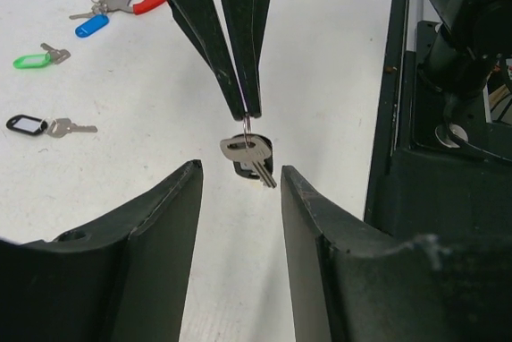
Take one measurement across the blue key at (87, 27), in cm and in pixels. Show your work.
Physical span ≈ 4.7 cm
Opposite edges: (77, 35), (106, 16)
Apparent span = √((106 - 77)² + (35 - 16)²) = 35 px
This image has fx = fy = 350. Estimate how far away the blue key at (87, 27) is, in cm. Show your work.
Depth = focal length · physical span / apparent span = 350 · 4.7 / 35 = 47.0 cm
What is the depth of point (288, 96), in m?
0.387
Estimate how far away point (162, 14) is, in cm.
48.7
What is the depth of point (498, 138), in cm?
34.1
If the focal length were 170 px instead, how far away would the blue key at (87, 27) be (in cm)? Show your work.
Depth = focal length · physical span / apparent span = 170 · 4.7 / 35 = 22.8 cm
